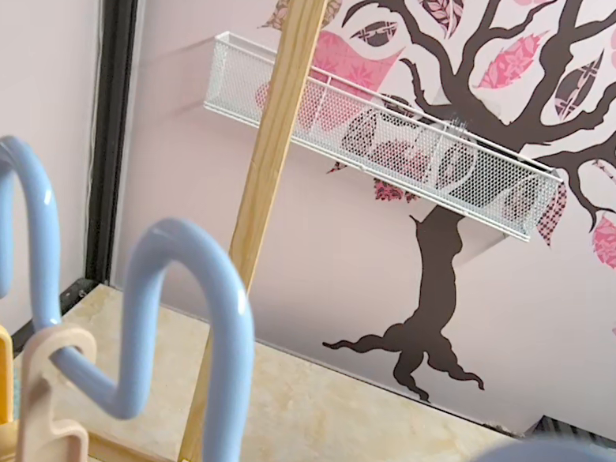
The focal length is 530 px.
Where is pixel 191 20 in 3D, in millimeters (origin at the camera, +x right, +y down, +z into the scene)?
(-154, -251, 725)

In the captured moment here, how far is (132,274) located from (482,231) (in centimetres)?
70.8

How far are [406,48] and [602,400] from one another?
1.861 ft

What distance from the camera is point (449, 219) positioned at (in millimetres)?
743

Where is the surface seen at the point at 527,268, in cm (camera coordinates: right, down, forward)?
(30.4, 5.4, 74.8)

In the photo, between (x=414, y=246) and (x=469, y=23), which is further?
(x=414, y=246)

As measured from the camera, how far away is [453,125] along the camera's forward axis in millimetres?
704

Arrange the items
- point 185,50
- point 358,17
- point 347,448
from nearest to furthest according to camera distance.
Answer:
point 347,448
point 358,17
point 185,50

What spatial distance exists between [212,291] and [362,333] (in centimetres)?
77.1

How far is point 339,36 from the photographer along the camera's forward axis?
2.274 ft

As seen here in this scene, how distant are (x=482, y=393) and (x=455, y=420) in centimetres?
10.0

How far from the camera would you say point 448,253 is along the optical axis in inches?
29.94

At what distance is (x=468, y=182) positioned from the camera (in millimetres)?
720

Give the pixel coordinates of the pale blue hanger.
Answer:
[189,244]

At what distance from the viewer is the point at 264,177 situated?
0.42 m

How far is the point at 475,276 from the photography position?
2.507ft

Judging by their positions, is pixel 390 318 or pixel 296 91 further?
pixel 390 318

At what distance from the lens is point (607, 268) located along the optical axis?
28.74 inches
